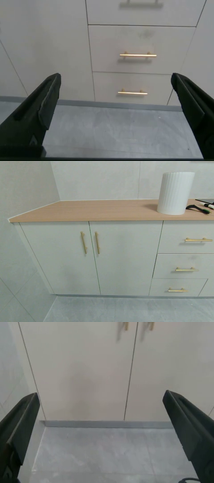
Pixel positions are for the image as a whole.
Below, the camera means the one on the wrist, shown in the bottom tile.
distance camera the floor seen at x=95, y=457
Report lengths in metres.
It's roughly 0.772 metres from the lens.
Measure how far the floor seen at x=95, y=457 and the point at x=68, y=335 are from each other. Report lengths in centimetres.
About 53.2 centimetres apart.
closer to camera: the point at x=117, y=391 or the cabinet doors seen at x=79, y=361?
the cabinet doors seen at x=79, y=361
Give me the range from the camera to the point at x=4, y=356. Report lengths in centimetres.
It's roughly 48.9 centimetres from the lens.
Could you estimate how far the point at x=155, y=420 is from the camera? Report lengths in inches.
It's about 31.7 inches away.
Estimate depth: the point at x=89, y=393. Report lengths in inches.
Estimated at 26.9 inches.
